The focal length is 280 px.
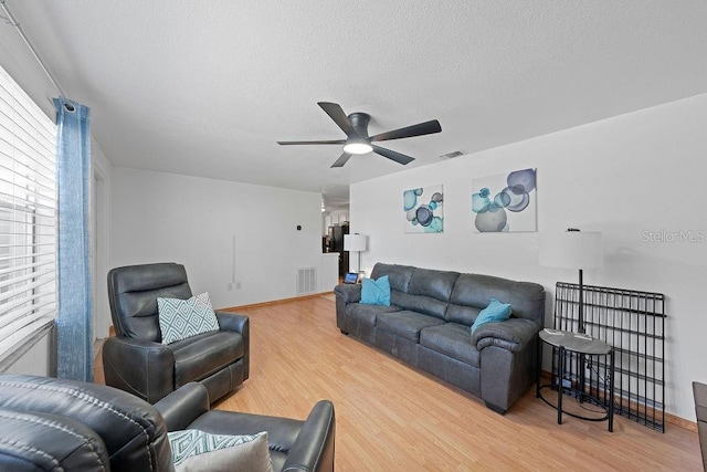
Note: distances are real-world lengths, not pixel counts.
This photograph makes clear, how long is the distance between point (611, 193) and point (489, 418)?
212 cm

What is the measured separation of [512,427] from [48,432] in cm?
250

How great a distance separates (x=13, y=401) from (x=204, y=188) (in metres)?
4.77

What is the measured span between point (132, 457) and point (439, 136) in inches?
117

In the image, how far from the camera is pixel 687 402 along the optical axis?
2016mm

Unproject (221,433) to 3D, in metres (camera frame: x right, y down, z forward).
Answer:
(-0.60, 0.90, 1.26)

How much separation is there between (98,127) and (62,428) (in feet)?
10.4

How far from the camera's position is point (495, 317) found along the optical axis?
250 centimetres

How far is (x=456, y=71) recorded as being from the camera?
173 cm

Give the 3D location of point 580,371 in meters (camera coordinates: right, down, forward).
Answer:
(1.90, 1.14, 2.33)

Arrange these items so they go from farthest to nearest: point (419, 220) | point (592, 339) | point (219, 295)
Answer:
point (219, 295), point (419, 220), point (592, 339)

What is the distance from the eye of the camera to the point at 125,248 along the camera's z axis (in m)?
4.06

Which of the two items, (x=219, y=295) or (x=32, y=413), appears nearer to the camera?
(x=32, y=413)

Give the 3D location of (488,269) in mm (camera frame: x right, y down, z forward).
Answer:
(1580, 387, 3246)

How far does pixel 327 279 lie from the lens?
6.40m

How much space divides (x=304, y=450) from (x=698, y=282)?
113 inches

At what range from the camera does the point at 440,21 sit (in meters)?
1.34

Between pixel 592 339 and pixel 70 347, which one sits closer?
pixel 70 347

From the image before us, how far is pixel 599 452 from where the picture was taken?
1.78 metres

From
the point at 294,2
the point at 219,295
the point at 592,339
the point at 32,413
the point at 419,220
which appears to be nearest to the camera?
the point at 32,413

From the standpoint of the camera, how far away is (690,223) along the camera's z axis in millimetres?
2029

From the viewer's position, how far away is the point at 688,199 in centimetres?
204
